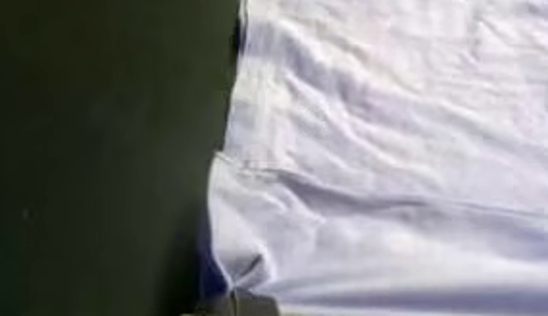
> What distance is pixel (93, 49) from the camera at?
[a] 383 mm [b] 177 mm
a
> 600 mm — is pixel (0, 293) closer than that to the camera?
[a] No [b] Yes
b
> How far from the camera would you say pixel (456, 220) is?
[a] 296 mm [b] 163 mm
a
